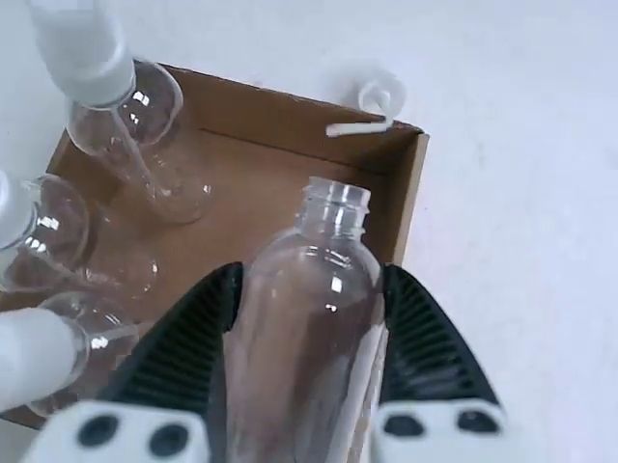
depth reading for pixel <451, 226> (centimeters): 25
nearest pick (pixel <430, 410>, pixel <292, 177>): pixel <430, 410>
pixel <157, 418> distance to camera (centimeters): 7
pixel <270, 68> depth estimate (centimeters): 28
